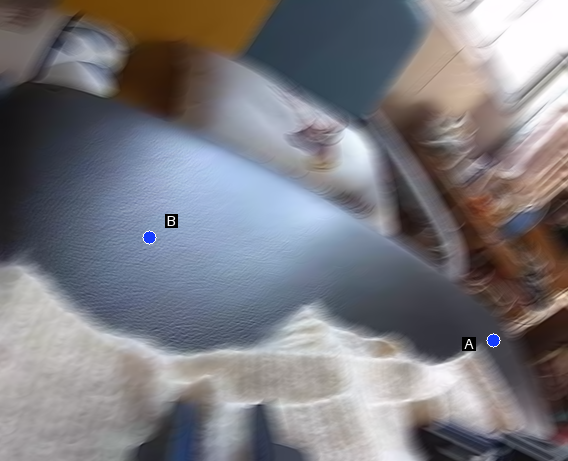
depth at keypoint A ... 0.53 m
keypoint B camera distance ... 0.19 m
